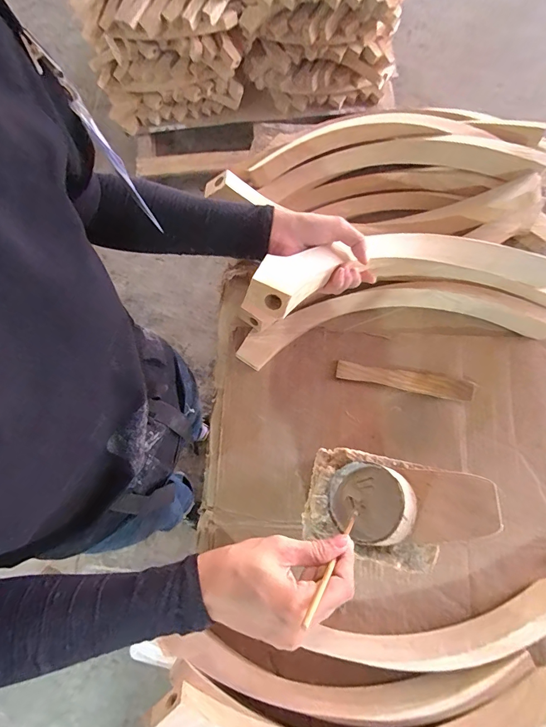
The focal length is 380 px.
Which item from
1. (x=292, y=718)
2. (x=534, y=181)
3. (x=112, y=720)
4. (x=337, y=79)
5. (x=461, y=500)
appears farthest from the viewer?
(x=337, y=79)

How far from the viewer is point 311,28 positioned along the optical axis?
1282mm

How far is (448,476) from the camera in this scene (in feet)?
1.33

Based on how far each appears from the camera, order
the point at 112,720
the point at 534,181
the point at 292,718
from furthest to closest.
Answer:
the point at 112,720 > the point at 534,181 > the point at 292,718

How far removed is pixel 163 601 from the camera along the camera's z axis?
297 millimetres

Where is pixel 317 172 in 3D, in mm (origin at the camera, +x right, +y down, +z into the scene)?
(72, -311, 623)

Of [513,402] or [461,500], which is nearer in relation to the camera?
[461,500]

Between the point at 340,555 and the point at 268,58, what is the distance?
1689 millimetres

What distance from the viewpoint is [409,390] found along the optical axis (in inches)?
24.20

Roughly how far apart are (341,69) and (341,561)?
1.67m

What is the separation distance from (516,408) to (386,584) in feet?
1.09

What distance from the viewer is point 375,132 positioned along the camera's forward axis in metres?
0.62

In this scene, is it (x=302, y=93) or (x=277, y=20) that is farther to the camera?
(x=302, y=93)

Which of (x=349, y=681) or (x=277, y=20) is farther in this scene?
(x=277, y=20)

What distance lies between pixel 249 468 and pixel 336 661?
0.927 ft

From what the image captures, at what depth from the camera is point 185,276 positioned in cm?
154.3

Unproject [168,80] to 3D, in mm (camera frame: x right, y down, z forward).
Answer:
(-377, -1020, 1385)

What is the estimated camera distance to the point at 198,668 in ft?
1.65

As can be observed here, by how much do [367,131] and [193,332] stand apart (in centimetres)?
101.8

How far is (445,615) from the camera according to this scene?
1.766 ft

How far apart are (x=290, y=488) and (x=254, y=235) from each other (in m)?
0.37

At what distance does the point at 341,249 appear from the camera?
1.552 feet

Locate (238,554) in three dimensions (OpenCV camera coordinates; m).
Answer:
(-0.028, 0.154, 0.310)
